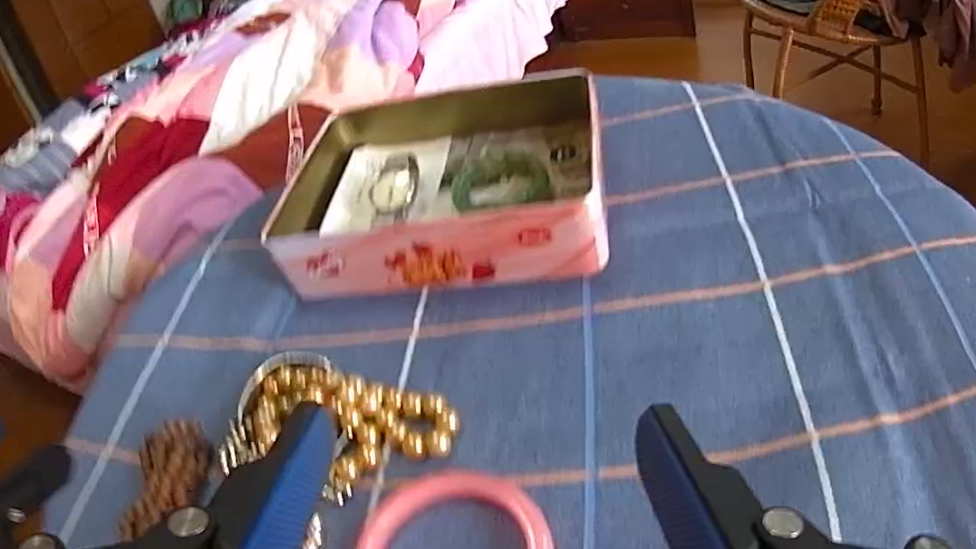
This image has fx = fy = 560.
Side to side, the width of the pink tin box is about 21 cm.
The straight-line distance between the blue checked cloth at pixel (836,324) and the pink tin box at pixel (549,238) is 15 cm.
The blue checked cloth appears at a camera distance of 21 cm.
